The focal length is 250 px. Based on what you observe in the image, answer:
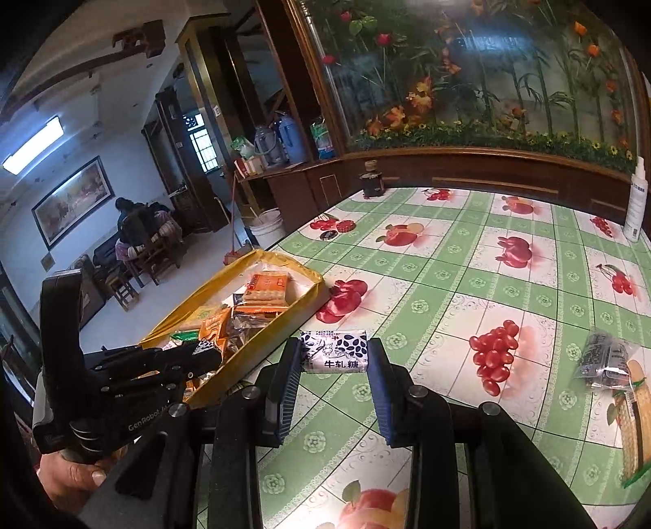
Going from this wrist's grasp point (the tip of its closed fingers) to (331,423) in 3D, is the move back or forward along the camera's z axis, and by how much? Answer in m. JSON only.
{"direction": "forward", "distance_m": 0.077}

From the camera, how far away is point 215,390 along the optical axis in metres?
0.247

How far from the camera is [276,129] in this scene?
1540 mm

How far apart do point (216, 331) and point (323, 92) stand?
1.488 metres

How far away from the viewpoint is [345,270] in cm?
39.5

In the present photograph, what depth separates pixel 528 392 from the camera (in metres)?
0.160

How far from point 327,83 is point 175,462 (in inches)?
65.51

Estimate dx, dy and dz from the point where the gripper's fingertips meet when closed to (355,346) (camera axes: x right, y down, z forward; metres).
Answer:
(0.010, -0.004, -0.010)

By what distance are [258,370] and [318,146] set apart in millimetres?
1531

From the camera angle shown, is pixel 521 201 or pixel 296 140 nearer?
pixel 521 201

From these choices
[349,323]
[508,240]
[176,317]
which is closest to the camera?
[349,323]

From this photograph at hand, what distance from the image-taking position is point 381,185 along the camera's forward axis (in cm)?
61.9

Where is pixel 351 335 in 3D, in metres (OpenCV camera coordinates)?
(0.010, 0.027, 0.122)

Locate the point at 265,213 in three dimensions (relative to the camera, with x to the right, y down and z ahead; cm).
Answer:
(-60.0, -60.6, 214.9)

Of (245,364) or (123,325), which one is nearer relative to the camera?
(245,364)

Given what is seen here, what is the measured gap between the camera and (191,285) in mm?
2338

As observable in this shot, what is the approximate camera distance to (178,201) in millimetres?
3624

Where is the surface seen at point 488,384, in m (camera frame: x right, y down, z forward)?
(0.144, 0.097, 0.185)

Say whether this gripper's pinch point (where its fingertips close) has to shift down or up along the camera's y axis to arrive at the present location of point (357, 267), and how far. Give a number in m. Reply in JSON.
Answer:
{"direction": "up", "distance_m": 0.056}

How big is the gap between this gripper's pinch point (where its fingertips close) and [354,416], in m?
0.119

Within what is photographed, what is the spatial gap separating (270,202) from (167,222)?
1773mm

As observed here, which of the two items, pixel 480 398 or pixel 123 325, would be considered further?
pixel 123 325

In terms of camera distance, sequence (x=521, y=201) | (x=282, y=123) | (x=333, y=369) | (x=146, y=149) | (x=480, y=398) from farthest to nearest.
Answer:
(x=146, y=149), (x=282, y=123), (x=521, y=201), (x=480, y=398), (x=333, y=369)

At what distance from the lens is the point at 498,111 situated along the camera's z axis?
774 mm

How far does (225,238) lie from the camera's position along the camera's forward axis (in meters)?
3.149

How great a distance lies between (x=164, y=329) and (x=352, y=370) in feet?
1.231

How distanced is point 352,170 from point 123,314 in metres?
3.145
